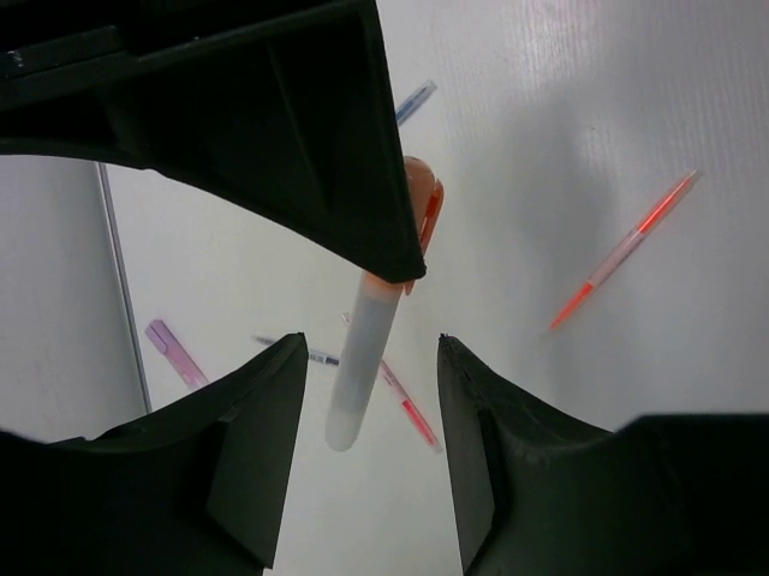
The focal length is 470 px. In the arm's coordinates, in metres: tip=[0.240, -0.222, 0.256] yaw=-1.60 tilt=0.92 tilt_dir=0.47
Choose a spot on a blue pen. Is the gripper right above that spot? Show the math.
Blue pen: at (417, 99)
Where the gripper would land: (550, 283)
Offset right in the image ≈ -0.109 m
Offset up in the image ≈ 0.151 m
Image right, in the arm's axes = (cos(yaw), sin(yaw)) = (cos(-1.60), sin(-1.60)) = (-0.029, -1.000)
Image up, in the arm's axes = (-sin(yaw), cos(yaw)) = (1.000, -0.029)
Move = offset right * image right + offset up * image up = -0.109 * (-0.029, -1.000) + 0.151 * (1.000, -0.029) = (0.154, 0.105) m
Goal = tip + move = (0.240, -0.222) + (0.154, 0.105) = (0.394, -0.117) m
Length of the move = sqrt(0.154^2 + 0.105^2) = 0.186 m
Lined up (within 0.02 m)? 0.186 >= 0.02, so no
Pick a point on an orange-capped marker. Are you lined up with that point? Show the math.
Orange-capped marker: at (677, 192)
Where the gripper would land: (550, 283)
Offset right in the image ≈ 0.080 m
Offset up in the image ≈ 0.064 m
Image right, in the arm's axes = (cos(yaw), sin(yaw)) = (cos(-1.60), sin(-1.60)) = (-0.029, -1.000)
Image up, in the arm's axes = (-sin(yaw), cos(yaw)) = (1.000, -0.029)
Move = offset right * image right + offset up * image up = 0.080 * (-0.029, -1.000) + 0.064 * (1.000, -0.029) = (0.062, -0.082) m
Goal = tip + move = (0.240, -0.222) + (0.062, -0.082) = (0.302, -0.304) m
Length of the move = sqrt(0.062^2 + (-0.082)^2) = 0.103 m
Lined up (within 0.02 m)? 0.103 >= 0.02, so no
